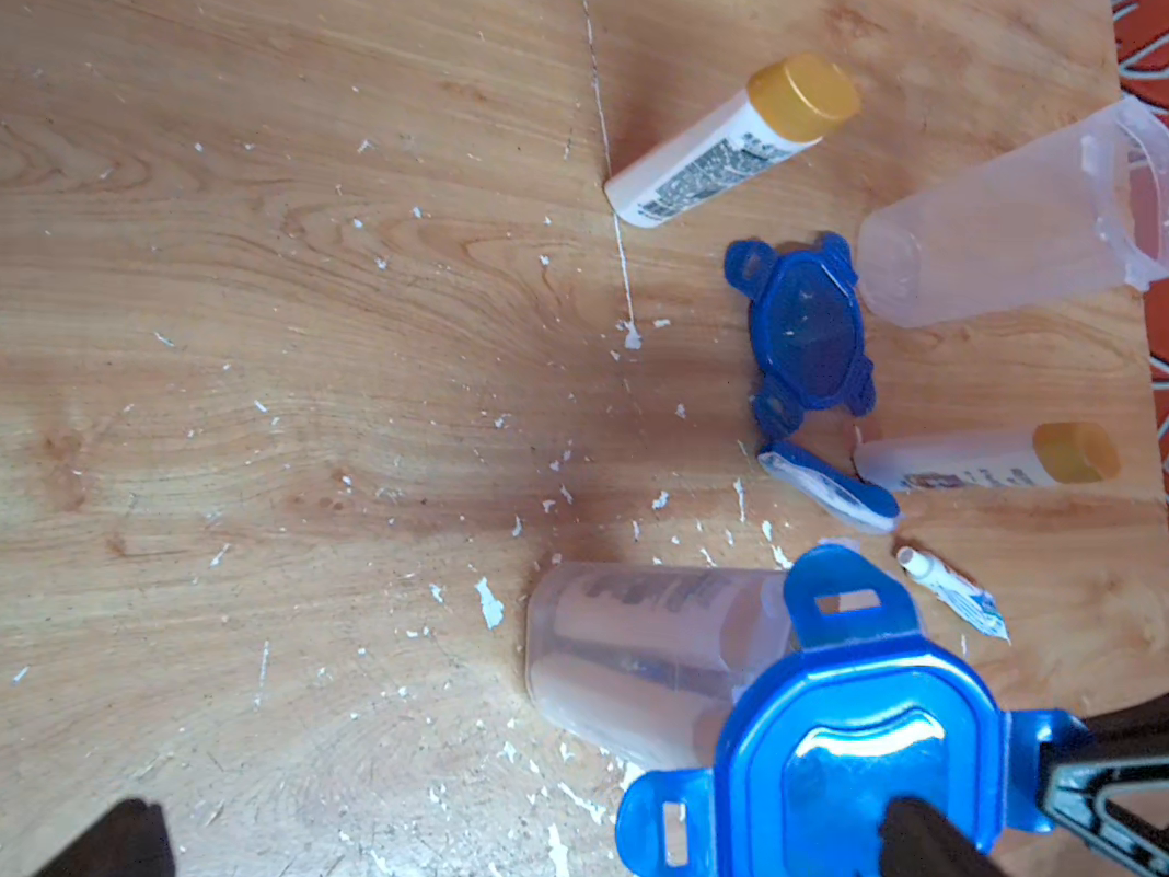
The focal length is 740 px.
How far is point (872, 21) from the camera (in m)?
0.487
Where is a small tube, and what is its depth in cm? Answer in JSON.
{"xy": [798, 99], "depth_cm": 26.7}
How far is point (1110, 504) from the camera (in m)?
0.568
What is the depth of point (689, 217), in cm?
39.2
